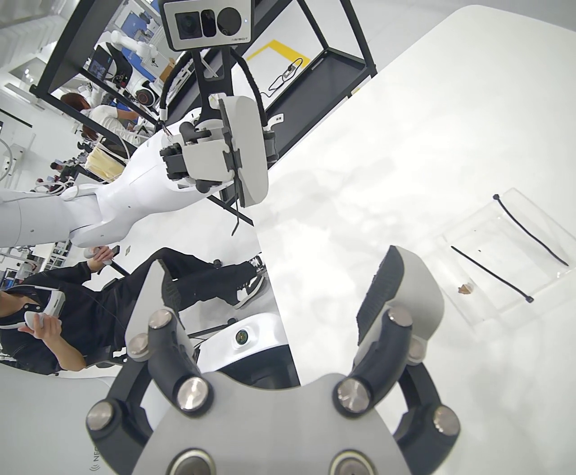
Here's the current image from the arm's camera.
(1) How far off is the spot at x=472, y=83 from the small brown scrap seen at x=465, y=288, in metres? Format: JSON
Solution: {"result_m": 0.312}
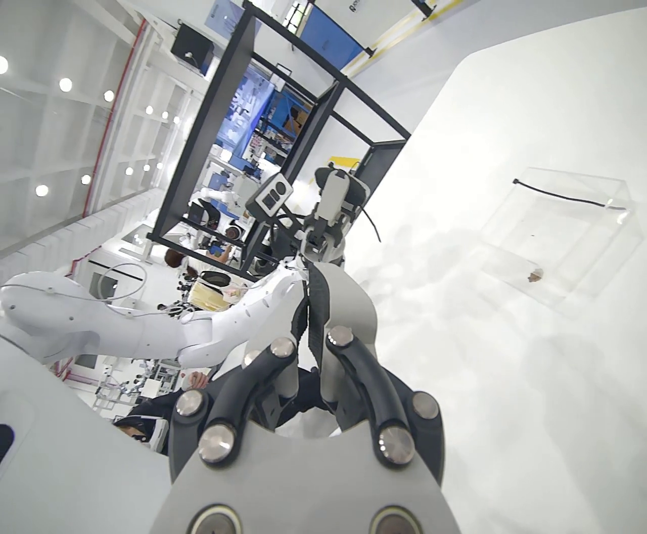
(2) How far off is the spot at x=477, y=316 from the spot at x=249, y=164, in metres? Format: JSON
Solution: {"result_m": 4.174}
